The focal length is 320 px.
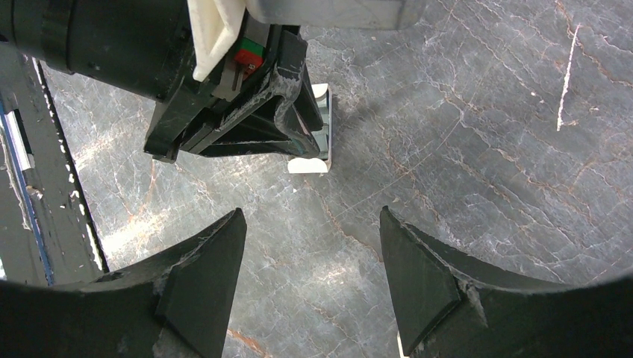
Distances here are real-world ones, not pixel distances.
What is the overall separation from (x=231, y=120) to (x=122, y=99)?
234mm

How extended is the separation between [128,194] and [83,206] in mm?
55

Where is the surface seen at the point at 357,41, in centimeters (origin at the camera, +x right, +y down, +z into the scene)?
(3.2, -10.5, 24.3)

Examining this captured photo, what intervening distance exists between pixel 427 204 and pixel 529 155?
71 millimetres

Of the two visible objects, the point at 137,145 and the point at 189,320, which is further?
the point at 137,145

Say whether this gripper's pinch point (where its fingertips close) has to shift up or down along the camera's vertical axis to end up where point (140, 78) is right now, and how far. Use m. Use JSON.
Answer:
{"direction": "up", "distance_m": 0.053}

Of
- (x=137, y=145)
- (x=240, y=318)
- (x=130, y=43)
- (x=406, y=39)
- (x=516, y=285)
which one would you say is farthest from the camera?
(x=137, y=145)

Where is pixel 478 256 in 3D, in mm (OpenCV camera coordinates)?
(107, 50, 210)

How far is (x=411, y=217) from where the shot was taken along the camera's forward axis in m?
0.224

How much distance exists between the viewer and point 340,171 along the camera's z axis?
0.788ft

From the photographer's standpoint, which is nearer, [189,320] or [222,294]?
[189,320]

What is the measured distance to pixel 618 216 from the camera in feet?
0.628

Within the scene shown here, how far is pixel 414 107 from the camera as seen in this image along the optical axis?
0.228m

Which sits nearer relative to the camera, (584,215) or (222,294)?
(222,294)

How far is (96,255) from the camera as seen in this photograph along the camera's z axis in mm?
298

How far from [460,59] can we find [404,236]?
169 mm

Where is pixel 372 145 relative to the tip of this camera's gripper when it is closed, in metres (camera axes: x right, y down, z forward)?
(0.043, -0.042, 0.085)

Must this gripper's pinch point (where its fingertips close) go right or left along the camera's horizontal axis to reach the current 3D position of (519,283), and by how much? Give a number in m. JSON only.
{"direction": "right", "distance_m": 0.045}

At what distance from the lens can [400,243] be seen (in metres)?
0.113

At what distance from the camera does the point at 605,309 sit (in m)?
0.038

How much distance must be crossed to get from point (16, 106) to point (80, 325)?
0.417 m

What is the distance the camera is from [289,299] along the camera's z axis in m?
0.244

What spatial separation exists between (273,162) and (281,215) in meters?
0.043

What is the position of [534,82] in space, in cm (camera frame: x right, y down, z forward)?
(14.3, -6.4, 20.8)

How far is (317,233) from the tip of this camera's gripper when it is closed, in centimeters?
9.5

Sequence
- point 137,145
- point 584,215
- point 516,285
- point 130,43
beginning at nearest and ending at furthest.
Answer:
point 516,285 < point 130,43 < point 584,215 < point 137,145

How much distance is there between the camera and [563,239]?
0.198 m
